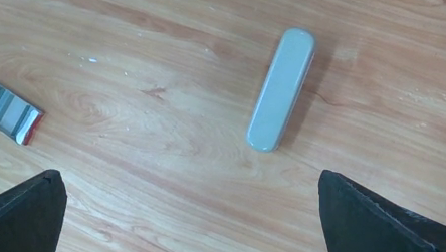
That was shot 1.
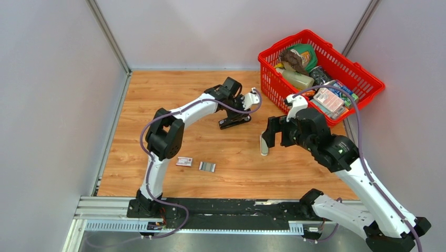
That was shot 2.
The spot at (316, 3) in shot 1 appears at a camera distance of 39.8 cm.
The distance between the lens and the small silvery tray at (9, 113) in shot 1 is 42.8 cm.
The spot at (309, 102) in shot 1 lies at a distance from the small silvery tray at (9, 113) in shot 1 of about 29.9 cm.
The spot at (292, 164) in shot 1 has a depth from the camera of 39.0 cm.
